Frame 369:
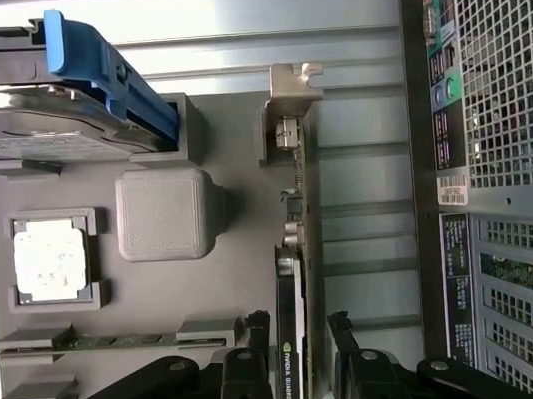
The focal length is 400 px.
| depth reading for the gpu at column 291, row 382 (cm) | 18.7 |
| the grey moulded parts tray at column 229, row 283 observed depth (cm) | 26.3 |
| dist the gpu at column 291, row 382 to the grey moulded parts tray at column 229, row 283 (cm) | 9.1 |
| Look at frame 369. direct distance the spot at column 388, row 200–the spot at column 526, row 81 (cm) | 12.1 |
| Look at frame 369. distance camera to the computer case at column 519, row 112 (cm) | 16.4 |
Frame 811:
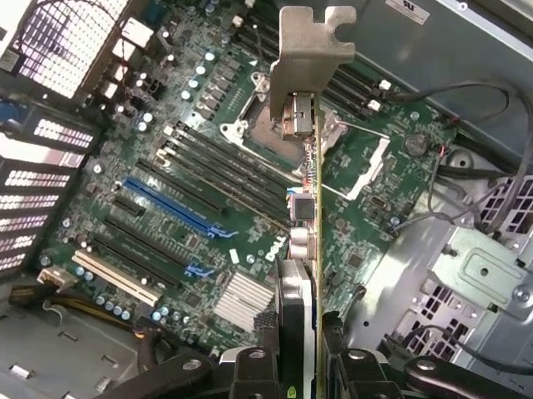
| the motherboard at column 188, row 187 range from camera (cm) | 36.7 |
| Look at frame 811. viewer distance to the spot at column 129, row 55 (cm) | 34.3 |
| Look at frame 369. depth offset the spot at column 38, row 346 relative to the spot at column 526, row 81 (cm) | 8.0 |
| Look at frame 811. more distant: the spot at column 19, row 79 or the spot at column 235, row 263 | spot at column 235, row 263 |
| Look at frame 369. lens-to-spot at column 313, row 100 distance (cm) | 14.6 |
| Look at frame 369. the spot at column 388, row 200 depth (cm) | 26.6 |
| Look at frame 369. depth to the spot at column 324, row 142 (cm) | 26.7 |
